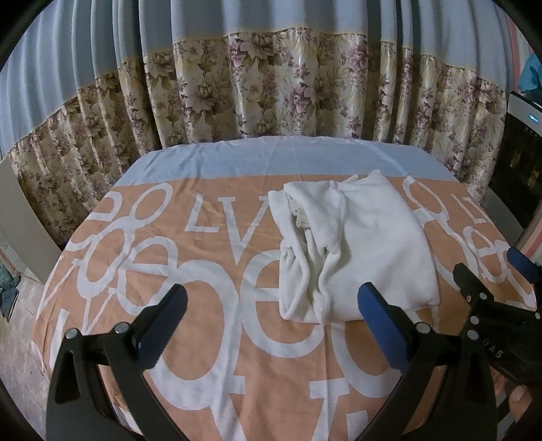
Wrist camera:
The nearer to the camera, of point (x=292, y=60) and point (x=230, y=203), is point (x=230, y=203).
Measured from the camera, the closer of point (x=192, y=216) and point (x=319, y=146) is point (x=192, y=216).
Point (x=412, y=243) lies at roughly 222 mm from the camera.
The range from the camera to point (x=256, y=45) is 571 mm.
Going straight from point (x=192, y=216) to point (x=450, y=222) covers 513 mm.
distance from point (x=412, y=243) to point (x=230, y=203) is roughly 311 mm
